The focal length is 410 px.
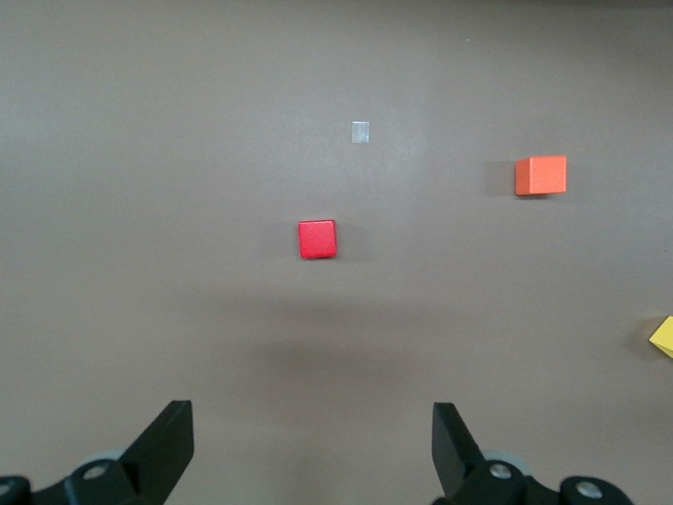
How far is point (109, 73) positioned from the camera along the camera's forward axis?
57.5 centimetres

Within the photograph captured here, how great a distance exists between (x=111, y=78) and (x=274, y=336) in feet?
1.445

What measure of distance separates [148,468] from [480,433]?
629 mm

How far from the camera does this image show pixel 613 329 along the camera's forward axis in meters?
0.617

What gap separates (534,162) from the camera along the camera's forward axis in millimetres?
538

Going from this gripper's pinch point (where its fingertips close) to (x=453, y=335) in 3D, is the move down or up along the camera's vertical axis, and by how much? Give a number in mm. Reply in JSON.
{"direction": "down", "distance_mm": 56}

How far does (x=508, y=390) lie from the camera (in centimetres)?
63.0

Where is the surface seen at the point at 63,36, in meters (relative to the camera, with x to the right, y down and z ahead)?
(-0.389, -0.311, 0.570)

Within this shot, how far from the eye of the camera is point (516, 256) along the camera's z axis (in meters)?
0.604

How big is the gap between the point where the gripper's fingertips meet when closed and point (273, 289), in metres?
0.457

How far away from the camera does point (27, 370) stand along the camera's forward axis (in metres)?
0.630

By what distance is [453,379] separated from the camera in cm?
62.8

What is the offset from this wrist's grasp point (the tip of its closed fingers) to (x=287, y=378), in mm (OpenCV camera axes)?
(-70, 125, 465)

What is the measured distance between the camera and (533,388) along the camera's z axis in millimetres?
629

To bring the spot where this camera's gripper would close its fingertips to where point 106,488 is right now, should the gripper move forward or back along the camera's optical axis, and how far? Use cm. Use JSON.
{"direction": "back", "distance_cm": 6.7}

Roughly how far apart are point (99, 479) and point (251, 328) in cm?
52.7

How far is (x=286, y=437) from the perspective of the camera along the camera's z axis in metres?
0.641

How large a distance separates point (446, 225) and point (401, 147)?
13.1 centimetres

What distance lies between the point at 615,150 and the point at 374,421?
1.767 feet

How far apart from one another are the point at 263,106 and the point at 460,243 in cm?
34.7

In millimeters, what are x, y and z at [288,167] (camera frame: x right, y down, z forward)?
(-74, -129, 590)

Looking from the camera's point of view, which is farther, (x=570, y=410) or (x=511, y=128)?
(x=570, y=410)

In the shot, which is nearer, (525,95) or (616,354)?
(525,95)

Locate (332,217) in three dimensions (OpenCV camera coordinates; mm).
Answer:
(-10, -58, 599)

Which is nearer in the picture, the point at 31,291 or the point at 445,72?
the point at 445,72
